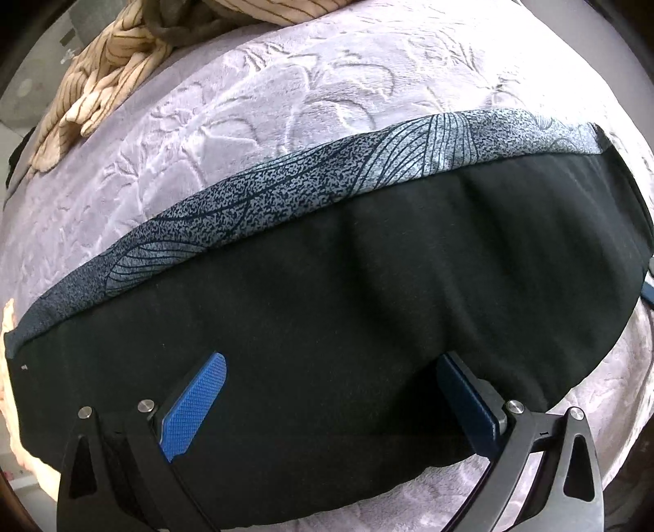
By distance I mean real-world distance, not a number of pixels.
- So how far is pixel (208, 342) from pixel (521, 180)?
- 181 mm.
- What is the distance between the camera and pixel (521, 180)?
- 97 mm.
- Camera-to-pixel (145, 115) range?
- 113 mm.
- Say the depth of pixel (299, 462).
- 99 mm.
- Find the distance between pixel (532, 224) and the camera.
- 94 mm.
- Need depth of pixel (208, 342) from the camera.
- 109 mm.
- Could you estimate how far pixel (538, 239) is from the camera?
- 92 mm.
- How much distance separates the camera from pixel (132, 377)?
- 108 mm.
